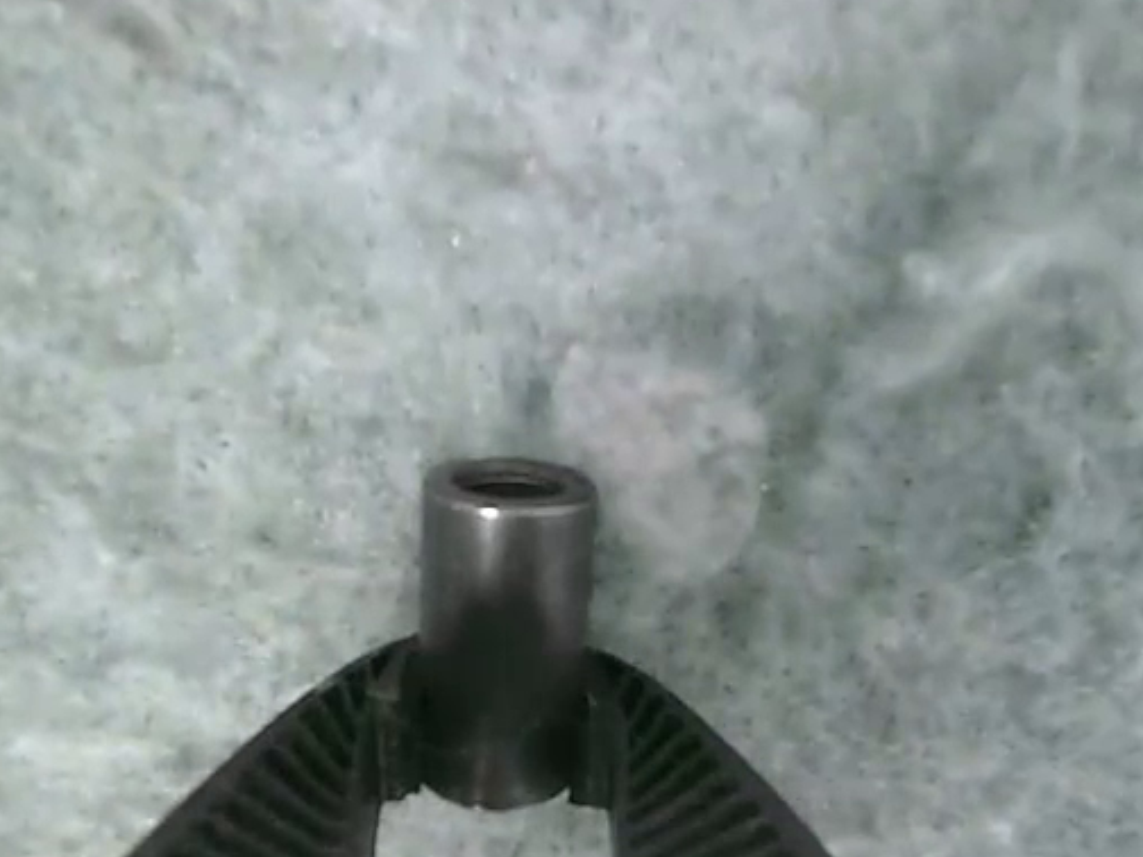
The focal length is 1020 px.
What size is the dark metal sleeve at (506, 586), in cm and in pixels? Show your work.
True span: about 4.1 cm
Opposite edges: (496, 808), (512, 459)
Span in pixels = sqrt((512 - 496)^2 + (808 - 459)^2) = 349 px
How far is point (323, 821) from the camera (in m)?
0.10
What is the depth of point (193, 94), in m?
0.12
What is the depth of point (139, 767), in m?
0.13
